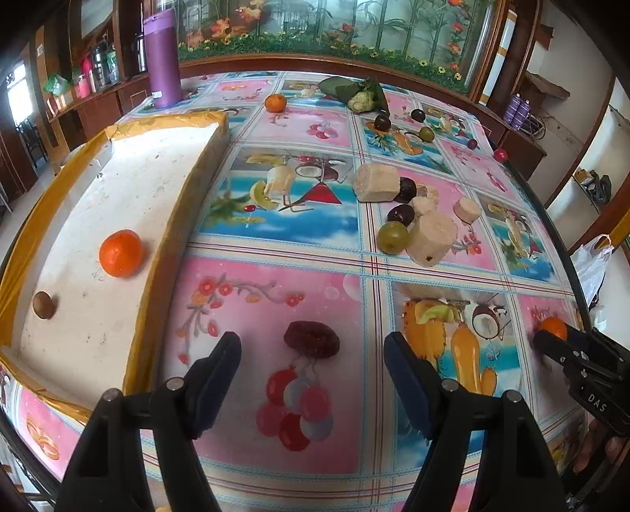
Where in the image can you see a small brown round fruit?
[43, 304]

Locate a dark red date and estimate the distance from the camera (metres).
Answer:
(311, 339), 0.133 metres

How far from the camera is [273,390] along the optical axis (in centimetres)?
11.6

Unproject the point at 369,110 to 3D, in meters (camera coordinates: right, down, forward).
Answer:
(0.097, -0.268, 0.329)

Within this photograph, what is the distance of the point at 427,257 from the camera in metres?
0.163

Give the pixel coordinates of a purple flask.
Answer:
(161,59)

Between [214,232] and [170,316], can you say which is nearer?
[170,316]

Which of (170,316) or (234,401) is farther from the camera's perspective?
(170,316)

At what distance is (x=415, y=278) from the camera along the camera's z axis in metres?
0.165

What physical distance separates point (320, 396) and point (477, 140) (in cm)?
55.3

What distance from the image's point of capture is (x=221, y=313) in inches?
5.36

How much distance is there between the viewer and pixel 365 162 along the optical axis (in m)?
0.238

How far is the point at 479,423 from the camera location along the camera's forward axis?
5.5cm

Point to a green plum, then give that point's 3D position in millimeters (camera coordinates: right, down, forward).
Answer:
[392, 237], at (57, -24, 162)

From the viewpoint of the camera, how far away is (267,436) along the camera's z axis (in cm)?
10.1

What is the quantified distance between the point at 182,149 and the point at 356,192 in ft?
0.662

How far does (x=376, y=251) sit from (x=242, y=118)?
0.269m

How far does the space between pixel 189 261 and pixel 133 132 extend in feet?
0.724

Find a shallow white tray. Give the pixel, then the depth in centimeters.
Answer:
(157, 157), 21.4 centimeters

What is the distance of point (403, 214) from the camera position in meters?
0.178

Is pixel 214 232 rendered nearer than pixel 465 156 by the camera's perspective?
Yes

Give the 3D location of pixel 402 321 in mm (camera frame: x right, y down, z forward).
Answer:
(59, 32, 145)
